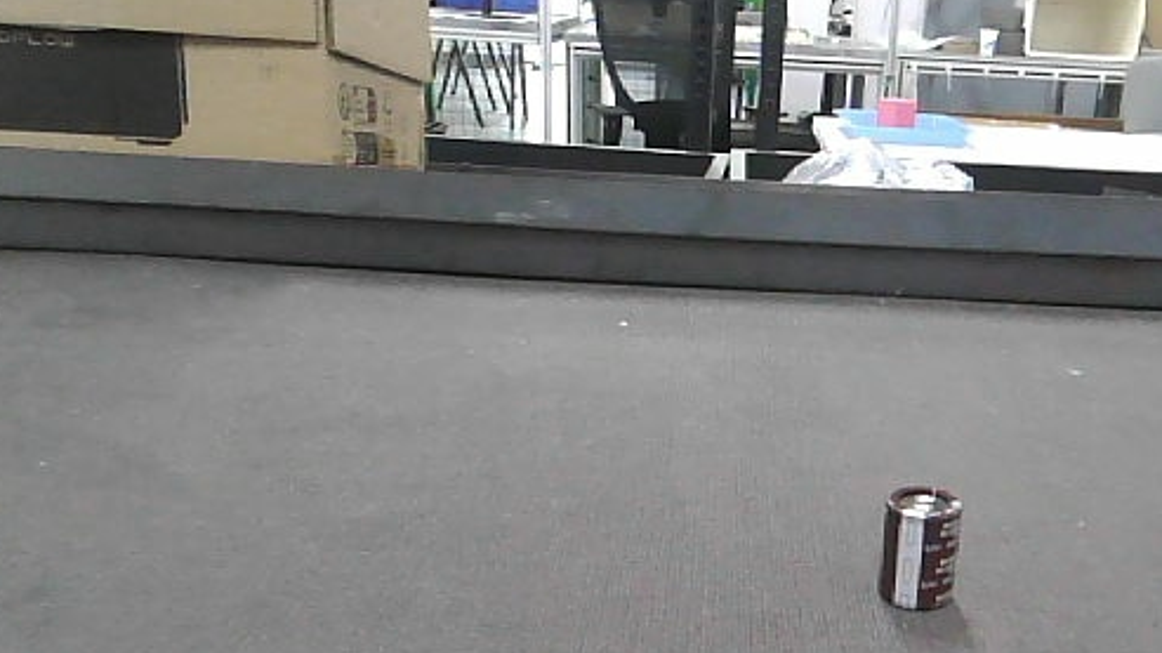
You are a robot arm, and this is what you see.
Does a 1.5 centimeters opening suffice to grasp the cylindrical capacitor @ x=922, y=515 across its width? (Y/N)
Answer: N
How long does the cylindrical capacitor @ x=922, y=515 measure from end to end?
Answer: 4.8 centimeters
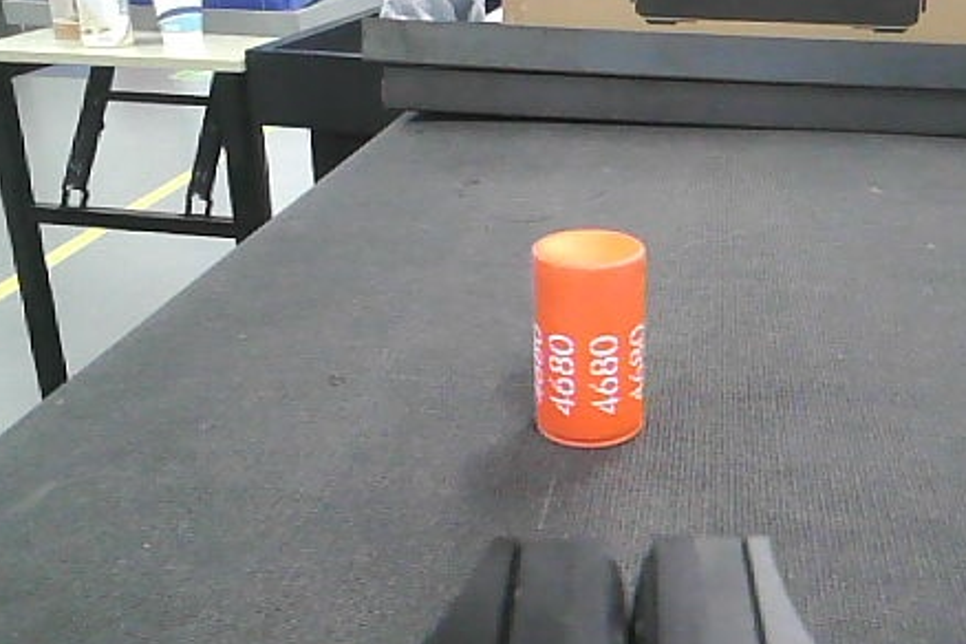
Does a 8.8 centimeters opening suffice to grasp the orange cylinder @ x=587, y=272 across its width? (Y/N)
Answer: Y
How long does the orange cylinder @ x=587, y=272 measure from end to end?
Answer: 8.7 centimeters
